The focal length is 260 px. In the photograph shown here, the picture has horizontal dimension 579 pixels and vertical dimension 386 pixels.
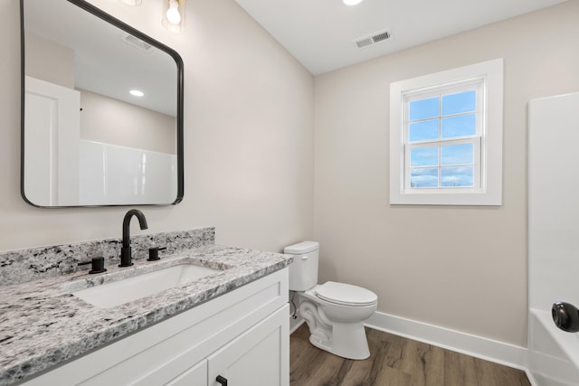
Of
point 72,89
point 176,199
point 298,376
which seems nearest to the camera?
point 72,89

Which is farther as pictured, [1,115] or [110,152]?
[110,152]

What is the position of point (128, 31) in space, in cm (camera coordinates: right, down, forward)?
(-74, -74, 117)

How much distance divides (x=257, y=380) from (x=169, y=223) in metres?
0.84

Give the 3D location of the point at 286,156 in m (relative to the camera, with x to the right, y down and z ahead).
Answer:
(-0.03, -0.33, 2.30)

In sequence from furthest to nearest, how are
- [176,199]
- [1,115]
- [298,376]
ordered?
[298,376] > [176,199] > [1,115]

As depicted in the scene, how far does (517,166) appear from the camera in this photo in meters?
1.86

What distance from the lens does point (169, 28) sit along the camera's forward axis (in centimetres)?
126

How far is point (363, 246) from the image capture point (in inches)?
97.4

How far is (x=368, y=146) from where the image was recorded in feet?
8.02

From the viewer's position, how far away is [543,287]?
1.74 metres

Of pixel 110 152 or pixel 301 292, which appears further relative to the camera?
pixel 301 292

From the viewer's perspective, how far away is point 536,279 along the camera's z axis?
176cm

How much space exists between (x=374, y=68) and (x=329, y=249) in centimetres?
183

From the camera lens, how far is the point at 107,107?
3.67 feet

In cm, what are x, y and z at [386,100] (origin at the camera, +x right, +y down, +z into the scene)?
(90, -85, 236)

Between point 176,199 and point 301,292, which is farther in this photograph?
point 301,292

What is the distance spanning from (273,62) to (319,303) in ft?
6.62

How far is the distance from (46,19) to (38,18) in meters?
0.02

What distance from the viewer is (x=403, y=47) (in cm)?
226

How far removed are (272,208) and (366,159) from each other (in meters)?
1.04

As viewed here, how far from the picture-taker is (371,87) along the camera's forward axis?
2438 mm

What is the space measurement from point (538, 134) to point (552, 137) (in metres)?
0.07
